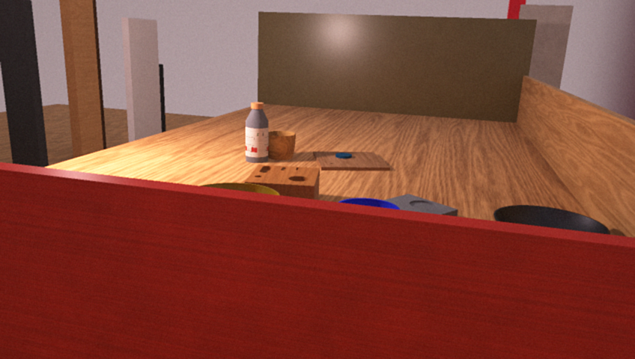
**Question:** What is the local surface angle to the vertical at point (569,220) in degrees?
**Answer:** Approximately 35°

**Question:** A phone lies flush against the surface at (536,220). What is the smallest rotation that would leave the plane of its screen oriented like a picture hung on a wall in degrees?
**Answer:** Approximately 43°

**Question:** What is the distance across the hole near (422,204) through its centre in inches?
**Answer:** Approximately 1.9 in

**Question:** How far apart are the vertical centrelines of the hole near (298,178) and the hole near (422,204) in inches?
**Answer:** Approximately 9.0 in

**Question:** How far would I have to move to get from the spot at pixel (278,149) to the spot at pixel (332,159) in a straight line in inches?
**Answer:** Approximately 5.5 in

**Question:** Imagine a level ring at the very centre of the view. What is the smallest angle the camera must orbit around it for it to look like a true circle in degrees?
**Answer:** Approximately 75°

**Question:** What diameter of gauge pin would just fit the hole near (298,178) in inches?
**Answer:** Approximately 1.5 in

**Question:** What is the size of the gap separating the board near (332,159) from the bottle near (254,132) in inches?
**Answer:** Approximately 4.9 in

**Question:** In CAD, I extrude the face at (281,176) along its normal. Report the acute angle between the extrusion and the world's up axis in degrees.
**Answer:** Approximately 0°

